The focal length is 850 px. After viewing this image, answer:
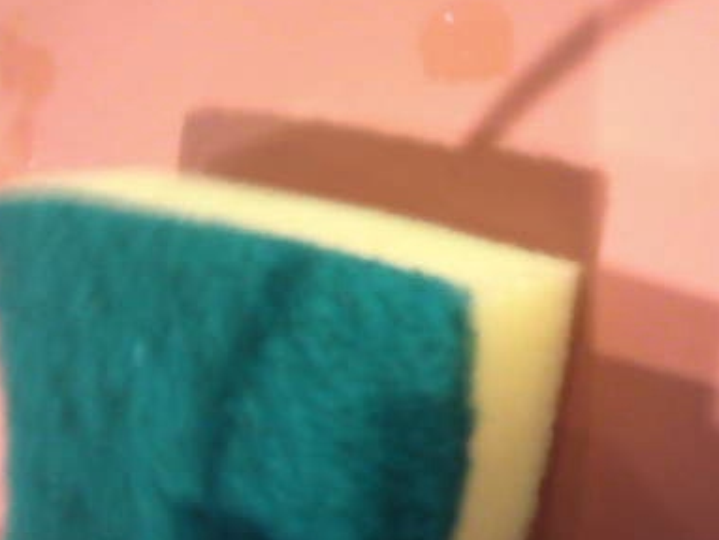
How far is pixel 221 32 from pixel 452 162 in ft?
0.138

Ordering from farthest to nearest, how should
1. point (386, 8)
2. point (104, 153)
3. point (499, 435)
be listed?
1. point (104, 153)
2. point (386, 8)
3. point (499, 435)

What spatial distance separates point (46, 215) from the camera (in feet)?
0.327

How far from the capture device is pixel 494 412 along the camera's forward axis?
0.082 metres

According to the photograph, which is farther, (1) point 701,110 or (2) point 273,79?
(2) point 273,79

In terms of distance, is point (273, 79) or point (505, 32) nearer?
point (505, 32)

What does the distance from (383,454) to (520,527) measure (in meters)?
0.028

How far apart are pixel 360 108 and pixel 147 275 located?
36 mm

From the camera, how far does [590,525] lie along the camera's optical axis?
0.099 m

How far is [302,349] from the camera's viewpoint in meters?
0.084

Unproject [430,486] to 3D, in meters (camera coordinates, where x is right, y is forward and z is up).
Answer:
(0.007, 0.081, -0.021)

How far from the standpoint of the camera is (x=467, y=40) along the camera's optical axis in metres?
0.101

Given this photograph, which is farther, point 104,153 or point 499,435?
point 104,153

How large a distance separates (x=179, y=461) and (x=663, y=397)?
5.3 cm

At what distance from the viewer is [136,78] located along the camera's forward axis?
0.448ft

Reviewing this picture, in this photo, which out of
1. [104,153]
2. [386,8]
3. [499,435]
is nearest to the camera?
[499,435]

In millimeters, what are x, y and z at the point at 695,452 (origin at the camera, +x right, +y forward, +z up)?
(37, 90, -20)

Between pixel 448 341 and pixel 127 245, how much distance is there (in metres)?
0.038

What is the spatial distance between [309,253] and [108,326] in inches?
1.06

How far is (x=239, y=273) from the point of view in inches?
3.43

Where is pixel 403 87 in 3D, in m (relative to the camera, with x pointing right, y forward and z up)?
(0.006, 0.107, 0.023)

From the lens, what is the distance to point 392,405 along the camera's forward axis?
80 millimetres

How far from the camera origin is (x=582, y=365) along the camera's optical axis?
0.097 metres
